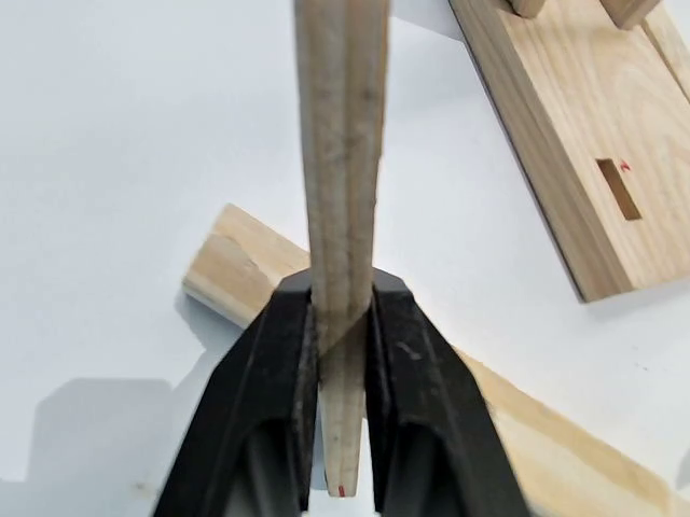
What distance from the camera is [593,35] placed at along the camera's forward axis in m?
0.211

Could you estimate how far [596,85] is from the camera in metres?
0.195

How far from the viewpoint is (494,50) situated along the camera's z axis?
0.658 feet

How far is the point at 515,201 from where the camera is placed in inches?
7.34

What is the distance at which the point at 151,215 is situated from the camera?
0.139m

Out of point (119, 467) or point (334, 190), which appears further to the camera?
point (119, 467)

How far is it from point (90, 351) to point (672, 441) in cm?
26.9

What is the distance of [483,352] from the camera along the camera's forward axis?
0.154 m

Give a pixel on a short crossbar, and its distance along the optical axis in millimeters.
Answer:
[340,162], 53 millimeters

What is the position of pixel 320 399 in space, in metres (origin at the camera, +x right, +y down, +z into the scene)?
(-0.006, 0.036, 0.088)

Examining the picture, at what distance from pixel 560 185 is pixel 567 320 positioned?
0.073 metres

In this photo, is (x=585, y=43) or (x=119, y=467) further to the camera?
(x=585, y=43)

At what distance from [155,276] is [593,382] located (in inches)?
8.25

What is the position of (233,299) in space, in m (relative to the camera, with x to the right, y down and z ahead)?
(-0.040, 0.012, 0.119)

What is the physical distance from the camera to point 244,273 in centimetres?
12.2

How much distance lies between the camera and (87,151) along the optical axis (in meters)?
0.141

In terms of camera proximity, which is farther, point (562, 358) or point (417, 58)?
point (417, 58)

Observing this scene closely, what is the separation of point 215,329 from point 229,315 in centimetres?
1.5
